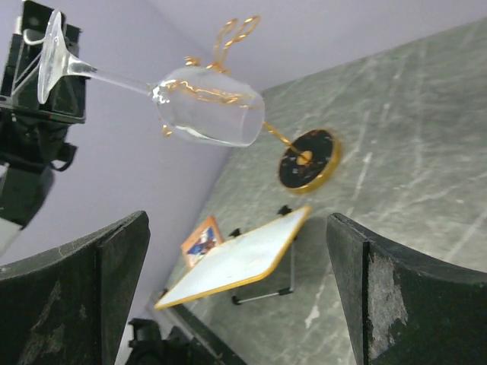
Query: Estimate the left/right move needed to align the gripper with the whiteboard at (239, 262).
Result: 1.4 cm to the left
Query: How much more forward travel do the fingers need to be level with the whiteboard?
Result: 13.0 cm
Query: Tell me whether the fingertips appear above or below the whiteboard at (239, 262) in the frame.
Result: above
